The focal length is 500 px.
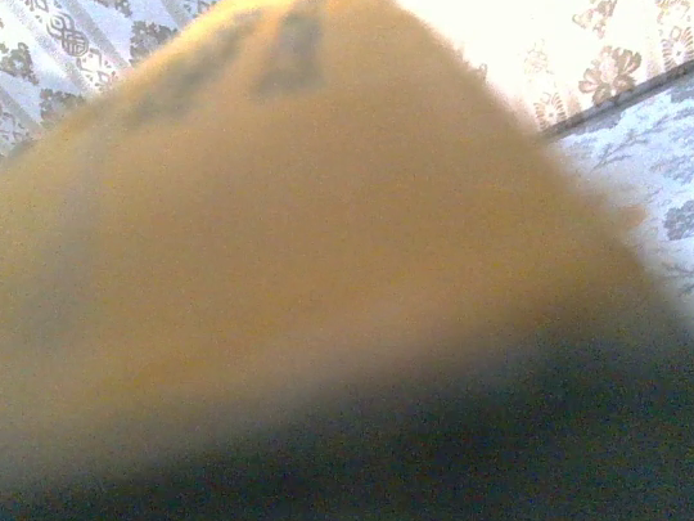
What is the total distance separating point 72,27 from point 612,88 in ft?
1.975

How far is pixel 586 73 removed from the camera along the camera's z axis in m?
0.571

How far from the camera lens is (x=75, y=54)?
0.539m

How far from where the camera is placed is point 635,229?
1.420 feet

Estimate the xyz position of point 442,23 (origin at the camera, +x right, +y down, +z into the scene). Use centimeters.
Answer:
(10.1, -25.1, 53.5)

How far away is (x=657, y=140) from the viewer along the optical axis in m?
0.495

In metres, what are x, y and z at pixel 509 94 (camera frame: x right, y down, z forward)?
(0.187, -0.191, 0.583)

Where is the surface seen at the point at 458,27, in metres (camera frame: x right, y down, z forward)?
(0.118, -0.248, 0.538)

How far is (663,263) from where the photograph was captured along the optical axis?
1.298 feet

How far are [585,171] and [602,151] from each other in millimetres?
33

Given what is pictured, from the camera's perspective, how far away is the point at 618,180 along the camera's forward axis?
1.584ft

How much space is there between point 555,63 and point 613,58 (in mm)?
64

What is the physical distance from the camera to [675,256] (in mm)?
395

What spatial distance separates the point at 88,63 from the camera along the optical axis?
0.545m

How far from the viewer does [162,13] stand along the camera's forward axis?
518 mm
